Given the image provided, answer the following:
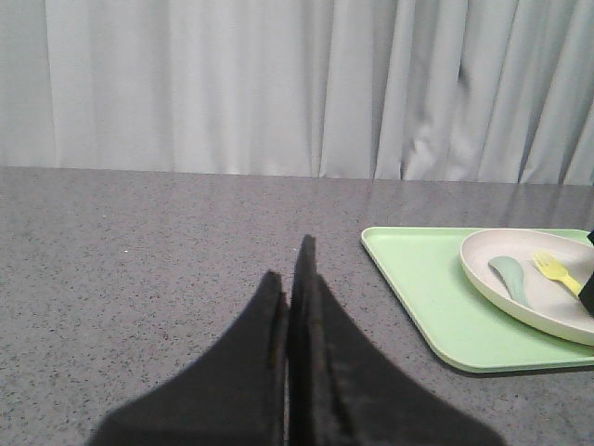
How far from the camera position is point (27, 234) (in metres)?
0.55

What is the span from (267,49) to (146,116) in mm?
228

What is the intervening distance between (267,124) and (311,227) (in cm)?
24.1

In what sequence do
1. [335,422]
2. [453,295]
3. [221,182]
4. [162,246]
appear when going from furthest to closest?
[221,182] → [162,246] → [453,295] → [335,422]

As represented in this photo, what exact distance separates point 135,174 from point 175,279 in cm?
33.8

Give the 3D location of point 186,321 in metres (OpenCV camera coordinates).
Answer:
(-0.104, 0.111, 0.424)

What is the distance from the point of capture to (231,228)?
2.022 feet

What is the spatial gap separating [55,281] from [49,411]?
0.17 metres

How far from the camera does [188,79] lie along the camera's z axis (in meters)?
0.74

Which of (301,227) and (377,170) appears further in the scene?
(377,170)

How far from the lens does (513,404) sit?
1.208 feet

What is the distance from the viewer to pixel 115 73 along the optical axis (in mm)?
717

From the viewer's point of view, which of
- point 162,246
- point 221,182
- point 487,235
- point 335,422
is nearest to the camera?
point 335,422

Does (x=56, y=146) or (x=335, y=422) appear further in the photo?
(x=56, y=146)

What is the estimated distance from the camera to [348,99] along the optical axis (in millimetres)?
795

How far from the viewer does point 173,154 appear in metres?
0.79

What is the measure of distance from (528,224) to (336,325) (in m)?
0.74

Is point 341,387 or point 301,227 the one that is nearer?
point 341,387

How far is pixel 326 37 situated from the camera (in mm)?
757

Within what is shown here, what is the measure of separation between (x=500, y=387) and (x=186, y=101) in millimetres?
608

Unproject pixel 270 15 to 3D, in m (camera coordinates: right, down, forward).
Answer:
(-0.043, -0.298, 0.730)

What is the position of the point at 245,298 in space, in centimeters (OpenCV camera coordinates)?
(-5.4, 9.9, 46.7)

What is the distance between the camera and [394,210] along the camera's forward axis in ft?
2.41
